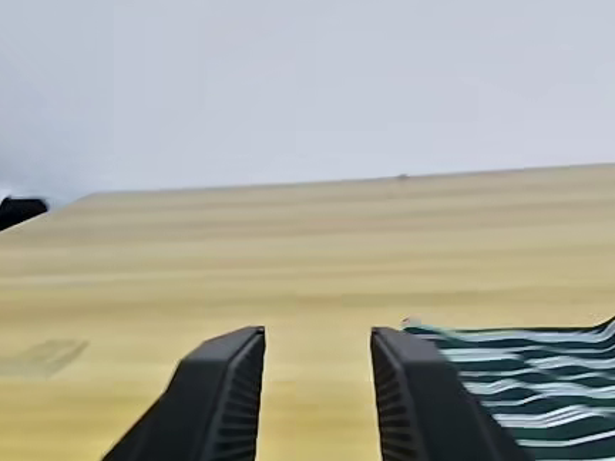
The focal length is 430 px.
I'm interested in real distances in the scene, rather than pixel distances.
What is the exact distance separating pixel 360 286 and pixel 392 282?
3.3 centimetres

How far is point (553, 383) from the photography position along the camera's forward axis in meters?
0.27

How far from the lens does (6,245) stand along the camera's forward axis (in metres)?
0.60

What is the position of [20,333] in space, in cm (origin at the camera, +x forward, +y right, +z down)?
(38.0, -26.1, 9.4)

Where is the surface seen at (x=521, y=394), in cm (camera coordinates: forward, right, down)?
(25.8, 13.4, 10.2)

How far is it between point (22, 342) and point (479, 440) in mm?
420

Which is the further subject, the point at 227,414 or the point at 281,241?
the point at 281,241

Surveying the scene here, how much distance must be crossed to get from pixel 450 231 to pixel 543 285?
6.16 inches

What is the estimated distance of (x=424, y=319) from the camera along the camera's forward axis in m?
0.36

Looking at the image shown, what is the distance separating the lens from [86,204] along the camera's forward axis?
2.504 ft

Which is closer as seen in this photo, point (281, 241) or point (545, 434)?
point (545, 434)

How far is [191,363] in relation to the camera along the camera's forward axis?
0.07 metres

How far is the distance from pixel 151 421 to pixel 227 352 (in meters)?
0.02

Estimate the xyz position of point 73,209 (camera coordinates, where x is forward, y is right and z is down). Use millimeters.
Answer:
(728, -390, -32)

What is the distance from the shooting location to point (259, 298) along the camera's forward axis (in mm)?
417

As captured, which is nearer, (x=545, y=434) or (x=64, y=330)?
(x=545, y=434)

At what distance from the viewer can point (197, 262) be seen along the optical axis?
1.674 ft

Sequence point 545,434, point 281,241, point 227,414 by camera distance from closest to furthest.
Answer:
point 227,414 → point 545,434 → point 281,241

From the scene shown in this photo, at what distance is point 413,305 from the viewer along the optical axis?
15.23 inches

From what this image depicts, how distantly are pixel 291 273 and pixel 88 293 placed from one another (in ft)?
0.71

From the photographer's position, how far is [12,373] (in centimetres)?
32.4

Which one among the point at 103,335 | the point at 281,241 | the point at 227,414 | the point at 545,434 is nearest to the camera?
the point at 227,414

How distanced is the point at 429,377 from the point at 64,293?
47.7 cm
